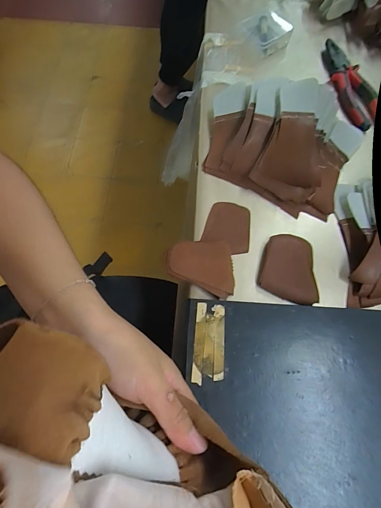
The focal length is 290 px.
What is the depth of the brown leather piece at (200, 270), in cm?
35.3
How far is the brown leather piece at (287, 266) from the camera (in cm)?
36.1
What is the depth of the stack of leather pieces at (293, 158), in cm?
39.9
